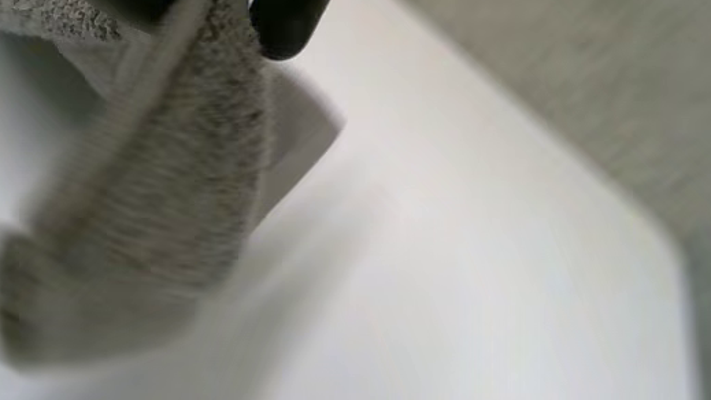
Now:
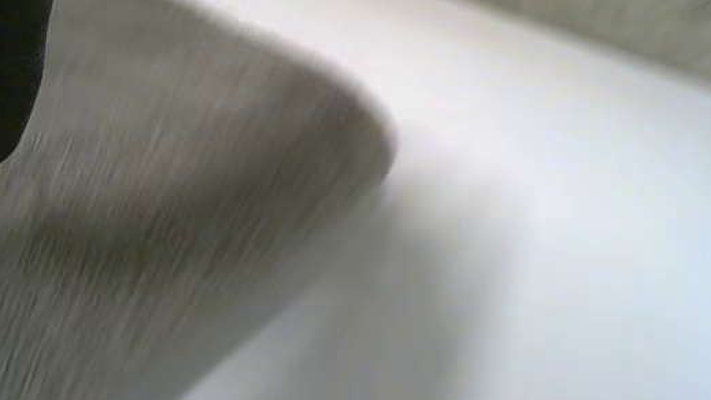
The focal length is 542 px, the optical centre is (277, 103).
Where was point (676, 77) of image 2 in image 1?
[405, 7]
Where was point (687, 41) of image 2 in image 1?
out of view
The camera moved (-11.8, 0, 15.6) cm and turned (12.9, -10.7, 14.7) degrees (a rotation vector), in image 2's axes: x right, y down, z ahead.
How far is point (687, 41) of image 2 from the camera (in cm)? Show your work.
In image 1: out of view, so can't triangulate
Depth by eye ~ 53.4 cm
